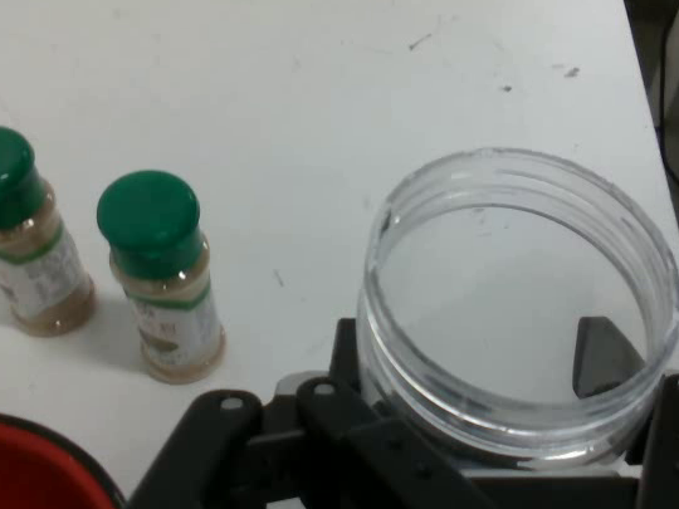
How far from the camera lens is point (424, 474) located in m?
0.11

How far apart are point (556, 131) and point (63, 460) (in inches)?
12.93

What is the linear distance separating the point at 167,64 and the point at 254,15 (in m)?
0.07

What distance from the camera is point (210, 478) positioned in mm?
116

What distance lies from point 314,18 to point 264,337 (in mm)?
258

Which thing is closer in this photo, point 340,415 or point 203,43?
point 340,415

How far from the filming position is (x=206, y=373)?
0.35 meters

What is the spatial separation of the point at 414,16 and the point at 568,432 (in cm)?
43.3

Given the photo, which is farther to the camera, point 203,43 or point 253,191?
point 203,43

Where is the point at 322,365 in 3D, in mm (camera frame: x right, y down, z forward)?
(-8, 52, 353)

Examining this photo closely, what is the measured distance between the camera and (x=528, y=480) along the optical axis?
116mm

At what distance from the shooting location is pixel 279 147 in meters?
0.45

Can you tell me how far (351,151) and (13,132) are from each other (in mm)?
195

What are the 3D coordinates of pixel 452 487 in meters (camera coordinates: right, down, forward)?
(0.015, 0.032, 0.103)

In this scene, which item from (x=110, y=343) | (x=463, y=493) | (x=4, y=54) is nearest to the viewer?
(x=463, y=493)

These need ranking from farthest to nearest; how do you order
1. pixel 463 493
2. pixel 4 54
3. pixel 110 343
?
pixel 4 54 → pixel 110 343 → pixel 463 493

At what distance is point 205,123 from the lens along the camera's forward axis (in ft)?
1.50

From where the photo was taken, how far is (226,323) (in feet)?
1.21

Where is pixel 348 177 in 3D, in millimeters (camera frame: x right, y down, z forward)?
(5, -43, 430)

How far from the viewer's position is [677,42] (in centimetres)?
113.6

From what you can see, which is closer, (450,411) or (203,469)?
(203,469)

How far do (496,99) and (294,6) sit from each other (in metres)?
0.16

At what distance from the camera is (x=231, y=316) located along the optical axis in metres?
0.37
